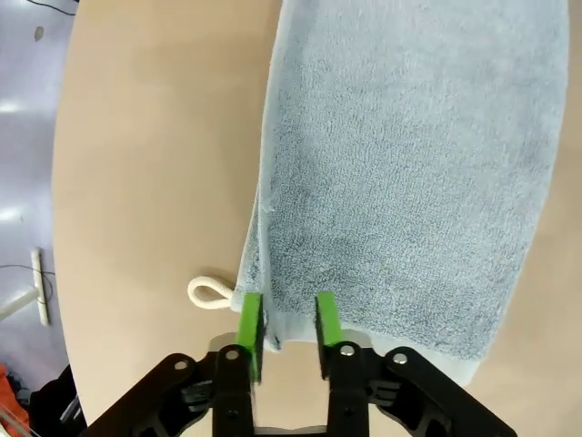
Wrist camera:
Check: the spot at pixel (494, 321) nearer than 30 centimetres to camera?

Yes

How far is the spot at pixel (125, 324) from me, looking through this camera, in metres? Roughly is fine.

0.23 metres

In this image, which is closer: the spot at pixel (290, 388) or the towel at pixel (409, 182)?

The towel at pixel (409, 182)

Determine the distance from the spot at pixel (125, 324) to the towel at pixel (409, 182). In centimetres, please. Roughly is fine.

23 centimetres

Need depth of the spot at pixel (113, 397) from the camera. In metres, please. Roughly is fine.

0.27 metres

